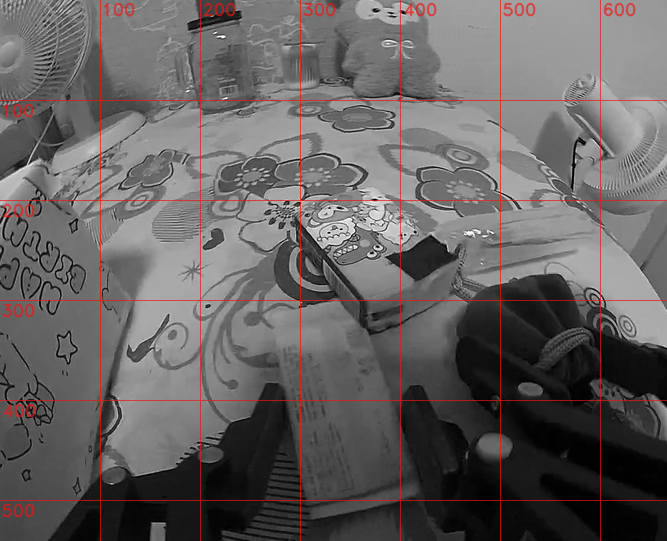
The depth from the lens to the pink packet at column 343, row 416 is 111 mm.
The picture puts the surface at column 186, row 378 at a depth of 133 mm.
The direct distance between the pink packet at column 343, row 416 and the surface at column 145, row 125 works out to 511 mm.
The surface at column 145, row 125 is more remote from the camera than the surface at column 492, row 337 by 317 mm.
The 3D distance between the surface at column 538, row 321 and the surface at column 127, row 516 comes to 135 mm.
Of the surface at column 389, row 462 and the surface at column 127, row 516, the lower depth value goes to the surface at column 127, row 516.
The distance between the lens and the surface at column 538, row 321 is 102 mm.
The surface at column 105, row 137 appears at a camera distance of 372 mm.
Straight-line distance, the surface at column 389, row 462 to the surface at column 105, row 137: 515 mm.
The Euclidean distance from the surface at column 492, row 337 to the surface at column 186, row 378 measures 127 mm.
